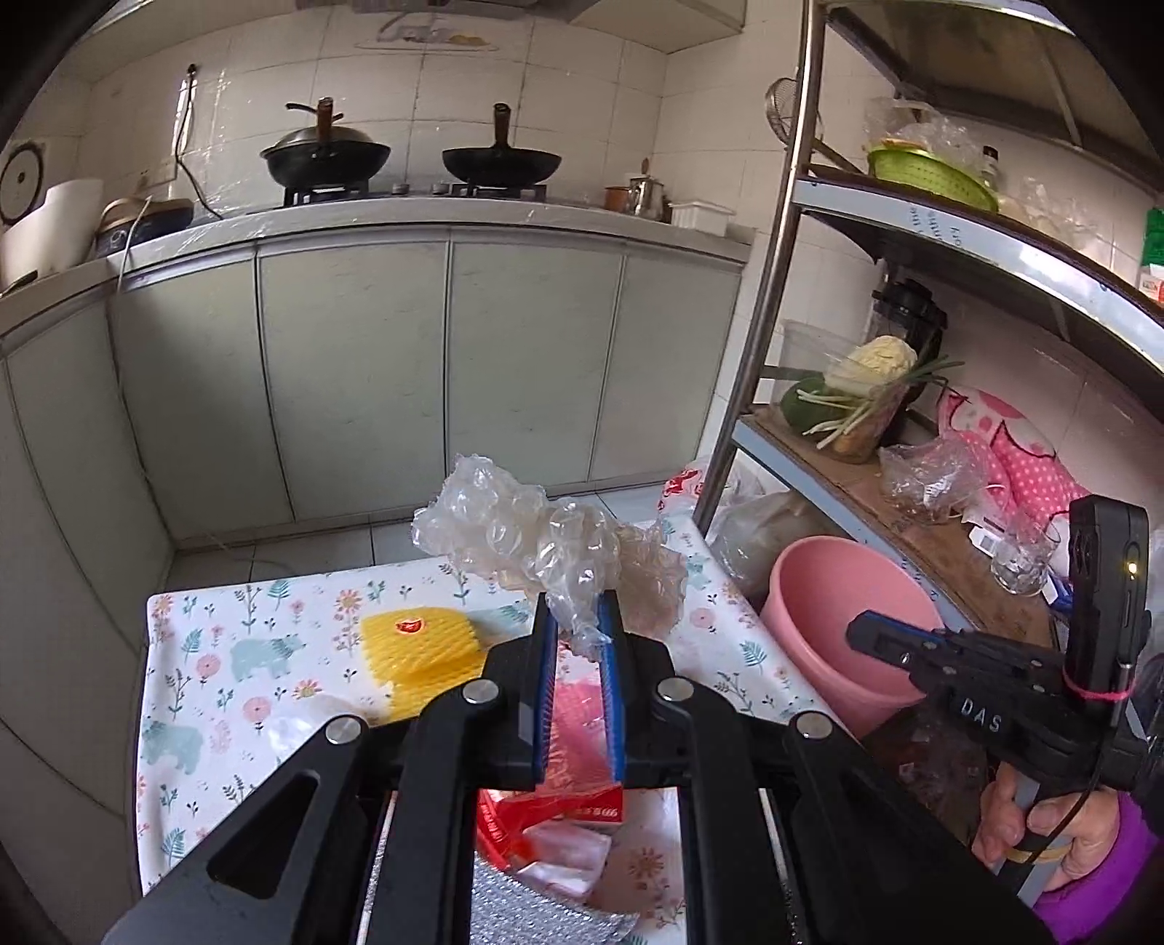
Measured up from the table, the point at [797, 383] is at 11.2 cm.
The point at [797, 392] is 10.3 cm above the table.
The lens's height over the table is 27.6 cm.
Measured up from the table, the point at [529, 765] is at 20.2 cm.
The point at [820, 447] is 4.4 cm above the table.
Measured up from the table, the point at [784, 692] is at 0.0 cm.
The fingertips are 17.2 cm off the table.
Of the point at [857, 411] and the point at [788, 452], the point at [788, 452] is lower.
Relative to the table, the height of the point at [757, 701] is 0.0 cm.
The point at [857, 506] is 2.6 cm above the table.
